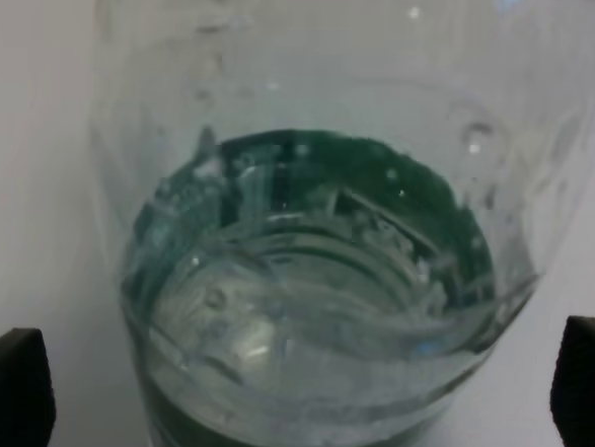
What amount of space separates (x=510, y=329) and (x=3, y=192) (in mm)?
158

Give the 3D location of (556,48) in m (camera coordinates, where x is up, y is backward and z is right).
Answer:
(0.083, -0.296, 0.123)

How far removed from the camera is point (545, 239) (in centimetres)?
21.0

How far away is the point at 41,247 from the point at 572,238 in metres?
0.167

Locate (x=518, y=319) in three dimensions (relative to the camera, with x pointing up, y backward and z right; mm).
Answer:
(-28, -181, 64)

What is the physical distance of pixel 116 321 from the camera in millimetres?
164

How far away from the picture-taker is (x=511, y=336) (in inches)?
6.88

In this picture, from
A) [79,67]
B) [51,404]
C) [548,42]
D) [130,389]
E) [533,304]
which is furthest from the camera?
[548,42]

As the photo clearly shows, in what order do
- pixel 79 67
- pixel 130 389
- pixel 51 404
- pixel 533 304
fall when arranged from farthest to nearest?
pixel 79 67 → pixel 533 304 → pixel 130 389 → pixel 51 404

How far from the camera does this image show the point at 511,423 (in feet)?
0.514

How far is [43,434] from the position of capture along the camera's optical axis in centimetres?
11.5

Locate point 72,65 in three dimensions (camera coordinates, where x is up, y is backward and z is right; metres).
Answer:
(0.062, -0.241, -0.089)

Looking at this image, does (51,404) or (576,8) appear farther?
(576,8)

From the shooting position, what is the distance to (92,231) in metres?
0.184

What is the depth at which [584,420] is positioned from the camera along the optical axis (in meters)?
0.112

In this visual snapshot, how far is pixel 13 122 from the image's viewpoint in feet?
0.698

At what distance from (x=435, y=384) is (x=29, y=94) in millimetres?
173

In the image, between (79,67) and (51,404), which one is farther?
(79,67)

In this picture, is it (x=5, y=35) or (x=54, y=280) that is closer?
(x=54, y=280)

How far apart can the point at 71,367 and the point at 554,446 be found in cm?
12.2

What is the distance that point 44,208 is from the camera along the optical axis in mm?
187

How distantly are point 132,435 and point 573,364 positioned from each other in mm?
97
